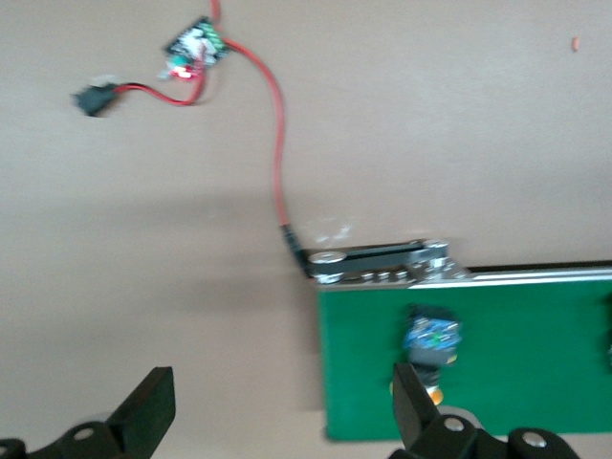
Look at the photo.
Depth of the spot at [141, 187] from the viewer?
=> 0.367 meters
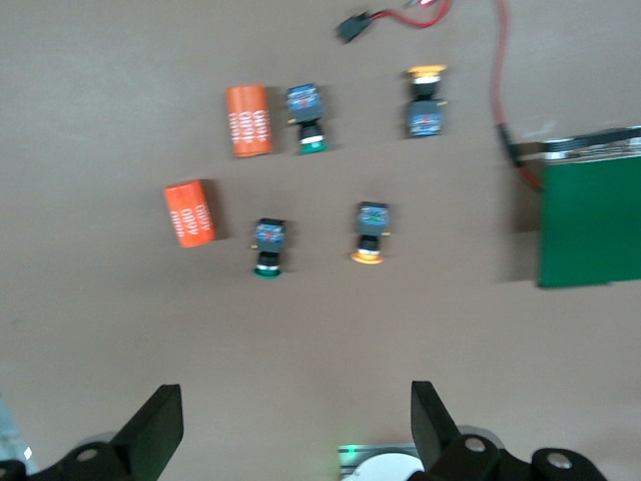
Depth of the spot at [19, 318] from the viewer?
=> 0.616 meters
